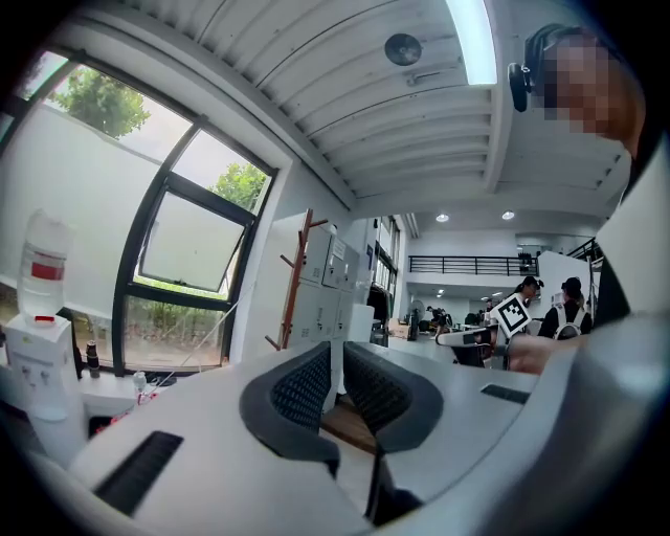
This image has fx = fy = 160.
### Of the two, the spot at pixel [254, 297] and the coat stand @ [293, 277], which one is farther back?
the spot at pixel [254, 297]

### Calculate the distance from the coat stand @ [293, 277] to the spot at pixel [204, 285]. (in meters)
1.264 m

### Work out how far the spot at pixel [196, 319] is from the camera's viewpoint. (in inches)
44.6 in

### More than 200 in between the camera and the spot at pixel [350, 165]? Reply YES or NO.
NO

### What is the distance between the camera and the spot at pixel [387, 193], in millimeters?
2326 mm

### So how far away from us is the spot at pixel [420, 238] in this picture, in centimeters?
728.9 cm

